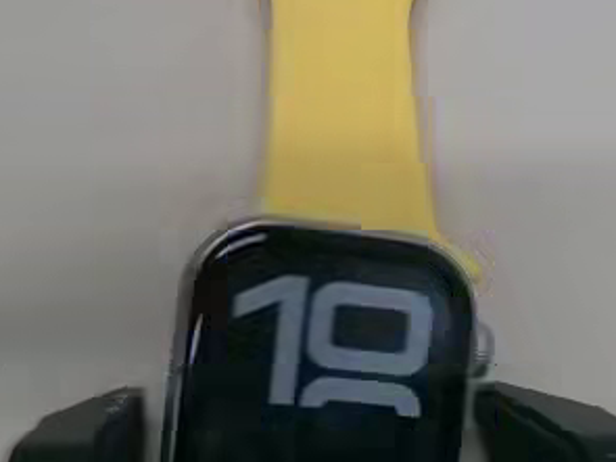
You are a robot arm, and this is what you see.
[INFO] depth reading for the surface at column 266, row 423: 9 cm.
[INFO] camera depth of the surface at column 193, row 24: 14 cm.
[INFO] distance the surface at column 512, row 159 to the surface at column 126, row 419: 8 cm.
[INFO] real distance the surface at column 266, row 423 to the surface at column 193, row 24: 8 cm.
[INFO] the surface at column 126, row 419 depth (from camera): 9 cm.
